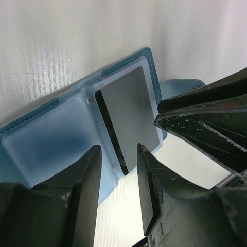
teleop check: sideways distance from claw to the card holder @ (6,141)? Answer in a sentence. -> I need to move sideways to line up with the card holder @ (6,141), and the move is 0.066m to the left.
